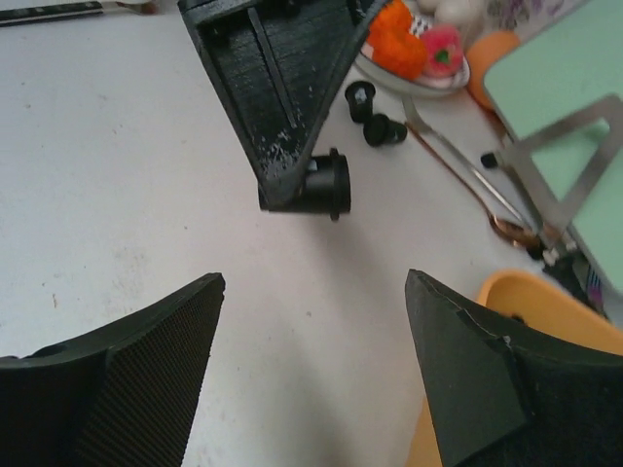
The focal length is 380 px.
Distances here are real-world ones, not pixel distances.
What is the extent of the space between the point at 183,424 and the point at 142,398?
31 millimetres

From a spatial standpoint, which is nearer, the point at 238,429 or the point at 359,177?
the point at 238,429

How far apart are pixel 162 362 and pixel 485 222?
400 millimetres

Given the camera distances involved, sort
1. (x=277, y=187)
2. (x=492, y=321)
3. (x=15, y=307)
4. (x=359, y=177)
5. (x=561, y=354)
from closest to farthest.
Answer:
(x=561, y=354)
(x=492, y=321)
(x=277, y=187)
(x=15, y=307)
(x=359, y=177)

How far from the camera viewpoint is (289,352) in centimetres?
27.0

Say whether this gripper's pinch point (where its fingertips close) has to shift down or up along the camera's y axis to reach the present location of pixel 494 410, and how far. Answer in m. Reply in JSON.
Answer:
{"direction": "down", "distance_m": 0.017}

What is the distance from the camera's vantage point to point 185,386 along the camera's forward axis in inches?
4.33

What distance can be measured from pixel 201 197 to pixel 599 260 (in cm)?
37.1

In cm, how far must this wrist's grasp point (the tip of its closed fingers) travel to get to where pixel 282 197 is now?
4.3

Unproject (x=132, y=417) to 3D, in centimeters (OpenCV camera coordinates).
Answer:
(-3.8, 3.8, 7.9)

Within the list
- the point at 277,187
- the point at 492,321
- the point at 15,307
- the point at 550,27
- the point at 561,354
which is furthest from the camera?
the point at 550,27

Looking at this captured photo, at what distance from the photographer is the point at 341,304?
0.305m

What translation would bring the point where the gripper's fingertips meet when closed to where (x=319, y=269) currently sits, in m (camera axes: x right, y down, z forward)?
(0.010, 0.010, 0.168)

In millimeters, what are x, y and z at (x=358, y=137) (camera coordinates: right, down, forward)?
(50, -111, 432)

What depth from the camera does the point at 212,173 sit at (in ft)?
1.105

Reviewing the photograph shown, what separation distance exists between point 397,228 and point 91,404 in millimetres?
332

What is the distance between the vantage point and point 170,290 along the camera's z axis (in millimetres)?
268

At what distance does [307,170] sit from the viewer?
0.557 feet

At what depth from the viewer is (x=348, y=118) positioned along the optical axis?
0.446 m

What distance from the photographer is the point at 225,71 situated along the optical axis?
145 mm

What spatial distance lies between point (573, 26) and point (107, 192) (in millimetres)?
534

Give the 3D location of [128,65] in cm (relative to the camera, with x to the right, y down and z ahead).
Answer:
(-18.5, -17.0, 37.7)

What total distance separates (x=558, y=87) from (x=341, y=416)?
43.1 cm

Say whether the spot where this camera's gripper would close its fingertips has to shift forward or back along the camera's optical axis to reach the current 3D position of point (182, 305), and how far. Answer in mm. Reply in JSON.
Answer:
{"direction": "back", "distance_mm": 41}

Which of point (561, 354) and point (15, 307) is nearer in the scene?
point (561, 354)

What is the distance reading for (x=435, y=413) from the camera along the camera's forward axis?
0.114m

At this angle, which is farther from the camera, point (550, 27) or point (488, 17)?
point (488, 17)
